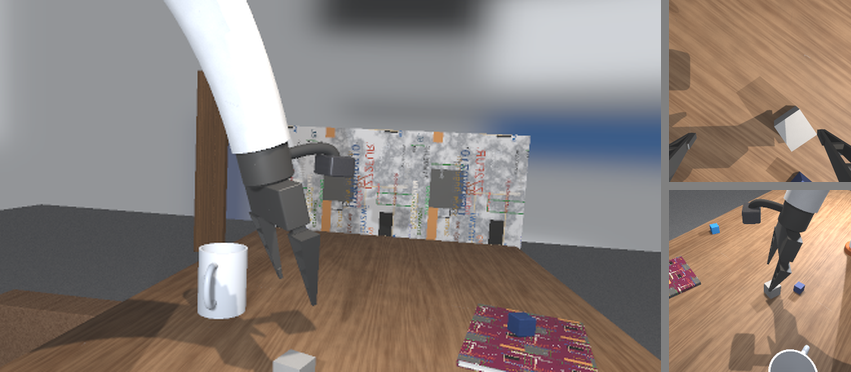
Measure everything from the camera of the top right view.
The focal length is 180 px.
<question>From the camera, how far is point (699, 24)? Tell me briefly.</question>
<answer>The range from the camera to point (699, 24) is 239 mm.</answer>
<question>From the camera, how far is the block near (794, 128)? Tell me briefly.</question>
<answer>The range from the camera to the block near (794, 128) is 200 mm.</answer>
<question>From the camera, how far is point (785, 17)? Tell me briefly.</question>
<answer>The range from the camera to point (785, 17) is 230 mm.</answer>
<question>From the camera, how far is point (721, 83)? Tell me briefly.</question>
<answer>The range from the camera to point (721, 83) is 239 mm.</answer>
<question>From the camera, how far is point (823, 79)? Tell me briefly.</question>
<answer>The range from the camera to point (823, 79) is 230 mm.</answer>
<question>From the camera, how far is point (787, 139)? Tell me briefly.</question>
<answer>The range from the camera to point (787, 139) is 201 mm.</answer>
